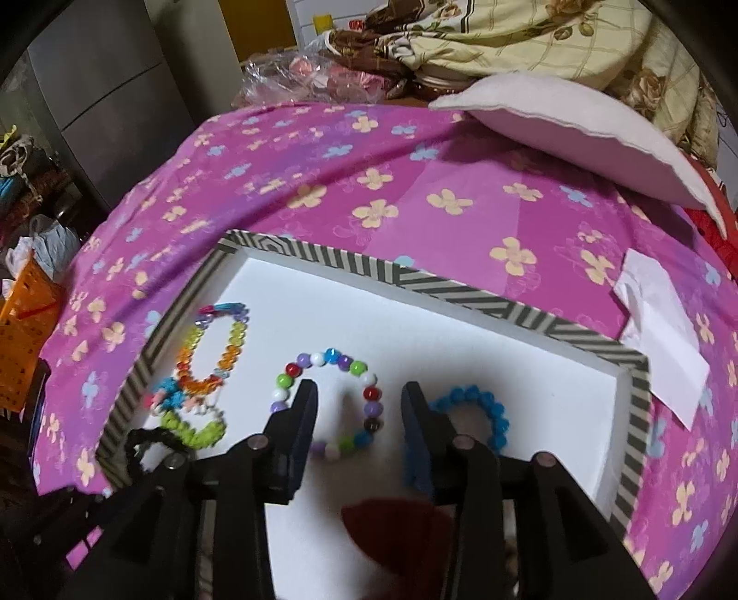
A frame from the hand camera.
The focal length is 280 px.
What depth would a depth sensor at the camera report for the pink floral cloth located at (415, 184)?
26.8 centimetres.
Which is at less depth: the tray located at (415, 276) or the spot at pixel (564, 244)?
The tray located at (415, 276).
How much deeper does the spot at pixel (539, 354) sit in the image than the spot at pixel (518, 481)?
9.4 centimetres.
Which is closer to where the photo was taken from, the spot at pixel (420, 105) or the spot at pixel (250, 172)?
The spot at pixel (250, 172).
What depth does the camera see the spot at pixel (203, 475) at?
6.5 centimetres.
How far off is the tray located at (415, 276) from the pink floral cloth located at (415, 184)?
15.6 centimetres.
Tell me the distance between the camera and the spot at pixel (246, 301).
21.7 centimetres.
